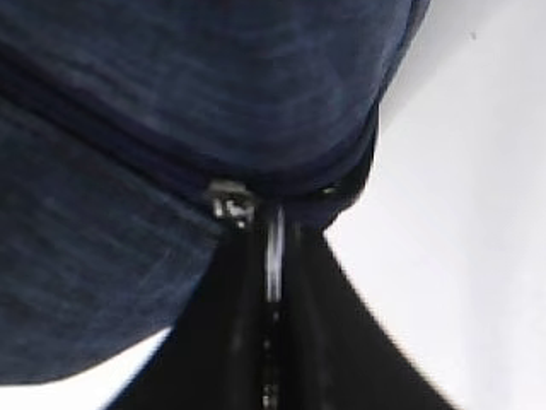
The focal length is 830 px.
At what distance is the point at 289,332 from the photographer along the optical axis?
0.319ft

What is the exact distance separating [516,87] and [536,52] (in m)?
0.014

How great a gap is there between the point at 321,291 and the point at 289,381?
0.011 m

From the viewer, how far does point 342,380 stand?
8.2 centimetres

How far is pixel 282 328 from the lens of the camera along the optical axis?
10.5cm

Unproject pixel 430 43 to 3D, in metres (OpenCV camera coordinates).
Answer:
(0.054, -0.055, 0.281)

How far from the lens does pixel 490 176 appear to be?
0.292m

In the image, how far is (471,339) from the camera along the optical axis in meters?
0.314

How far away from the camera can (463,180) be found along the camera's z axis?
29.5 centimetres

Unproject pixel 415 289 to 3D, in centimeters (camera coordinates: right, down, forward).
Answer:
(5.2, 3.1, 31.3)

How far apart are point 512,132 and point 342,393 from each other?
0.222 meters

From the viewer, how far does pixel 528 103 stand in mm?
280

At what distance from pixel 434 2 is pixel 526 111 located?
4.8 cm

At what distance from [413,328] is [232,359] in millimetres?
241

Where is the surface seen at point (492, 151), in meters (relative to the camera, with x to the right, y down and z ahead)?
(0.076, -0.019, 0.289)

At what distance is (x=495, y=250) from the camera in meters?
0.300

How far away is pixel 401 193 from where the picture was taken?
0.302 meters

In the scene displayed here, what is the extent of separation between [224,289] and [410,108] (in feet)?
0.669
